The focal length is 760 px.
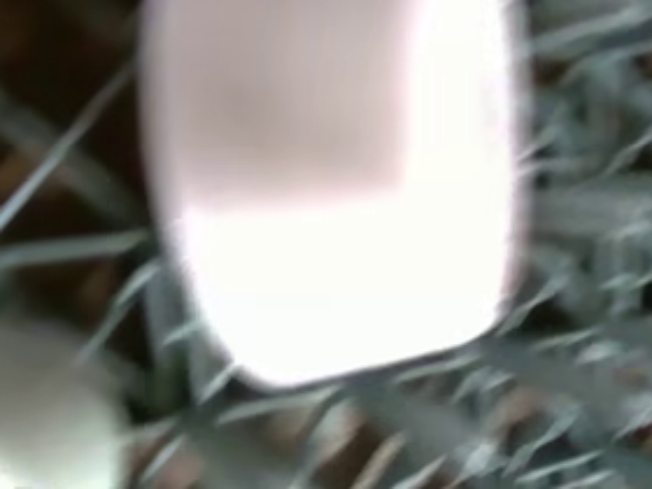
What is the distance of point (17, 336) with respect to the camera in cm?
19.7

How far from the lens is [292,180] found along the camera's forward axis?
0.13 metres

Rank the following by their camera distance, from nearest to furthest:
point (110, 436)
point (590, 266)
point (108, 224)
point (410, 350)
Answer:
point (410, 350), point (110, 436), point (108, 224), point (590, 266)

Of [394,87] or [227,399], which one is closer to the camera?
[394,87]

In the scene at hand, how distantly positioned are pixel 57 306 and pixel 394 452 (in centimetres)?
12.3

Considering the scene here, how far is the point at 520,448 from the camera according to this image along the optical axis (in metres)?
0.27

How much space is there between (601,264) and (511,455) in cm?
7.9

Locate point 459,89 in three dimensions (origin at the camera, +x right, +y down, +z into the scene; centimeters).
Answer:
(2.3, -2.7, 13.0)

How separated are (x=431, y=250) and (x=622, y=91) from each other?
0.579 feet

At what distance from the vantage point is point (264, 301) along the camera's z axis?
0.14m

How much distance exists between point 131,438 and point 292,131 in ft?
0.44

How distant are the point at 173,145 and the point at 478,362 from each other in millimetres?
162

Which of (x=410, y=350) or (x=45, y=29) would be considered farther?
(x=45, y=29)

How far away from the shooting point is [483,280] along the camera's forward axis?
14.6cm

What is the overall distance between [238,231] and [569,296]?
0.17 m

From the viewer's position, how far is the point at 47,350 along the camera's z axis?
195 mm

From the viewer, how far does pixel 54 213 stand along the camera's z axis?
0.21 m

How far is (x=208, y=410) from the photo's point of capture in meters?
0.23

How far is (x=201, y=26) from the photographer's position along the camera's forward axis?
0.13 metres

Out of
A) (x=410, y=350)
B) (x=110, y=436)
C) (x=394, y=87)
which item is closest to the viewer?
(x=394, y=87)

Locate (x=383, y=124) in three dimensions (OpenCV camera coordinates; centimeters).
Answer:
(1.0, -2.0, 12.5)

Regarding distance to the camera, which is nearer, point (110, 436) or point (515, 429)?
point (110, 436)

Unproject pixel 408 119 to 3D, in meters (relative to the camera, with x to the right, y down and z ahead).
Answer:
(0.014, -0.020, 0.125)
